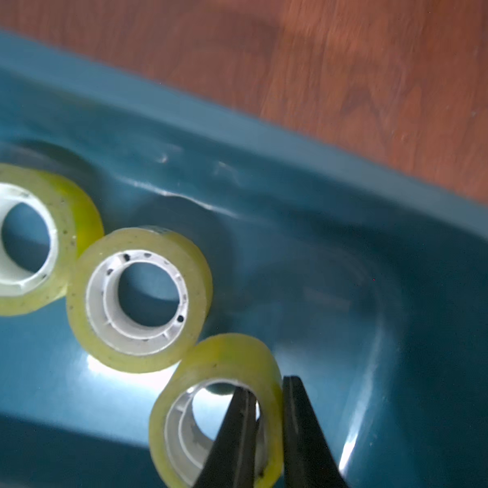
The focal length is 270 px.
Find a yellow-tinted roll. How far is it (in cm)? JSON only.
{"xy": [133, 348], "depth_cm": 9.7}
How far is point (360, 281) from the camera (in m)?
0.118
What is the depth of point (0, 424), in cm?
11.2
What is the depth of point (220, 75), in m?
0.112
